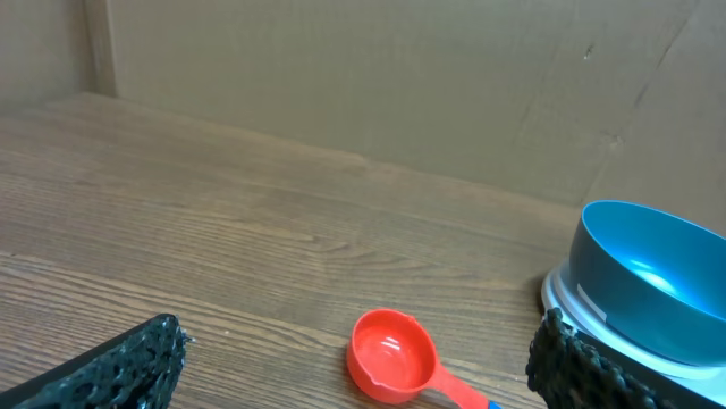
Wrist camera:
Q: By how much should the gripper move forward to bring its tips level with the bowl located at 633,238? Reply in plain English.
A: Along where the gripper points, the separation between its tips and the bowl located at 633,238 is 0.260 m.
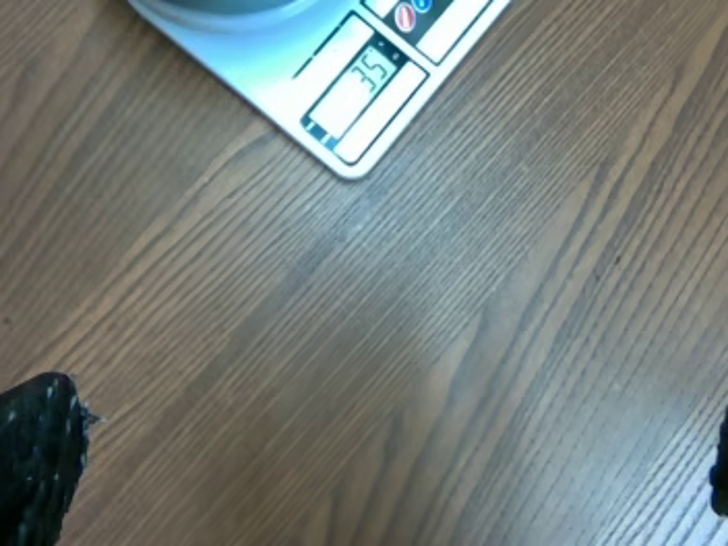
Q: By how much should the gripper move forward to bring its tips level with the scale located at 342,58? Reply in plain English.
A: Along where the gripper points, the separation between its tips and the scale located at 342,58 is 0.283 m.
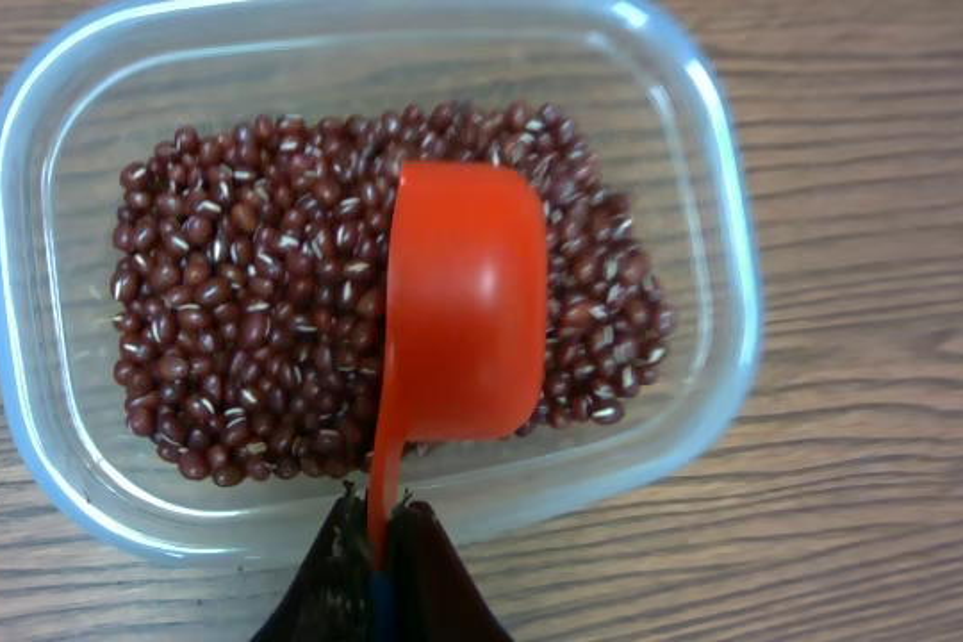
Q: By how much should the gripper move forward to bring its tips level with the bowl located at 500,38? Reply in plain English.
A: Along where the gripper points, the separation between its tips and the bowl located at 500,38 is 0.153 m.
